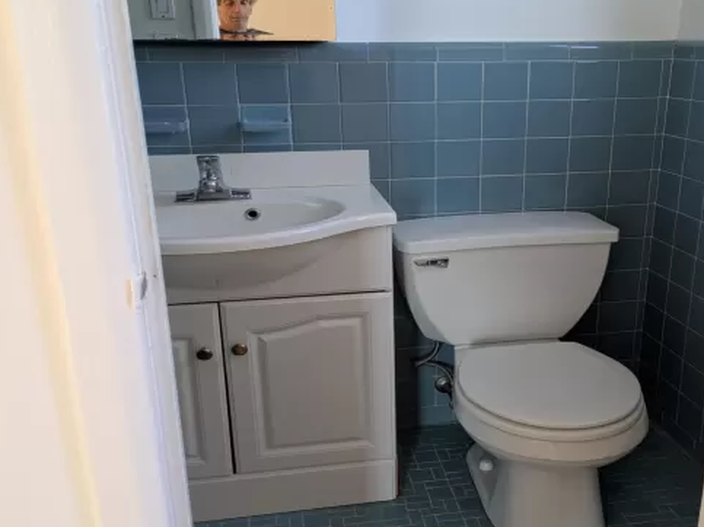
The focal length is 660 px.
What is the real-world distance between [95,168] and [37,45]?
0.33 ft

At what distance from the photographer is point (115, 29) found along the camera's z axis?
594 millimetres

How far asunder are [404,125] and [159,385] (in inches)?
46.2

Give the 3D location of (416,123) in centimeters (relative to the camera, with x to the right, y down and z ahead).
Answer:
(17, -37, 174)

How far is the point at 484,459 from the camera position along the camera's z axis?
5.82 feet

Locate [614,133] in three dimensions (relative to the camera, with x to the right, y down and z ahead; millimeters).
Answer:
(739, -367, 1787)

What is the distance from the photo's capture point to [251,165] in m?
1.73

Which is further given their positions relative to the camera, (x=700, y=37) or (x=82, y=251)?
(x=700, y=37)

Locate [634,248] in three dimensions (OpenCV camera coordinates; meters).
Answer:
(0.85, -0.05, 1.91)

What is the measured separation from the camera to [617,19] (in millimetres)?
1689

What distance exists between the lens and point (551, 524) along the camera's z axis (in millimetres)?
1535

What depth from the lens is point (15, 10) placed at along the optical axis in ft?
1.53

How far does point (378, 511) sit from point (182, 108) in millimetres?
1136

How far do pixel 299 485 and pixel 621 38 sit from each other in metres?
1.45

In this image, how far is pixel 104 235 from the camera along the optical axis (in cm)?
56

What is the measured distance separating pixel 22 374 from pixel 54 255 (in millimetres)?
104

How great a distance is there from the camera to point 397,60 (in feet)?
5.50

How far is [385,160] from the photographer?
1762 mm

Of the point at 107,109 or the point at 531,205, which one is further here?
the point at 531,205

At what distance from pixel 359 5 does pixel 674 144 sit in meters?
0.94

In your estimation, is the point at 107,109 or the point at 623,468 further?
the point at 623,468
